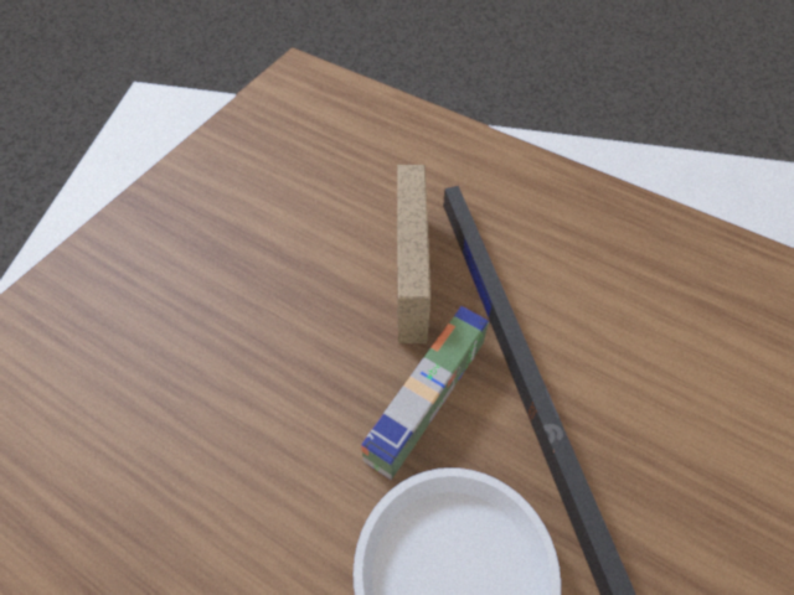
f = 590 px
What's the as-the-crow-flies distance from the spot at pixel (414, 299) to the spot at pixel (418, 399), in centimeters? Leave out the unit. 4
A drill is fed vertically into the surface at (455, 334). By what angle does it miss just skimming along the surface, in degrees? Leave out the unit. 90
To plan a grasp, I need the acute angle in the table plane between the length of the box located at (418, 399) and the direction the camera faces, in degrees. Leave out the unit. 34
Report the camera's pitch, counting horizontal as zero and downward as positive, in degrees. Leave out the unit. 57
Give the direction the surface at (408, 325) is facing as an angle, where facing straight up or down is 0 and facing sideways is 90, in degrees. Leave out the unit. 90
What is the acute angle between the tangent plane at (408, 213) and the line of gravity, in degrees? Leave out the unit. 90
